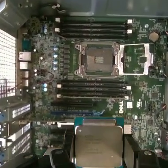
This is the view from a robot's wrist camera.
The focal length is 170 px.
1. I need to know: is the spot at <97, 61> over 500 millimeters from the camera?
No.
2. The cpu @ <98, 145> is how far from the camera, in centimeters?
15.5 centimeters.
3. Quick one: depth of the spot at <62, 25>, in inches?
14.2 inches.
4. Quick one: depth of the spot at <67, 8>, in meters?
0.342 meters.
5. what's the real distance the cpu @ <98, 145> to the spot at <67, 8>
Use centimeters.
28.1 centimeters.
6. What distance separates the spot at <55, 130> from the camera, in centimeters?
37.3 centimeters.
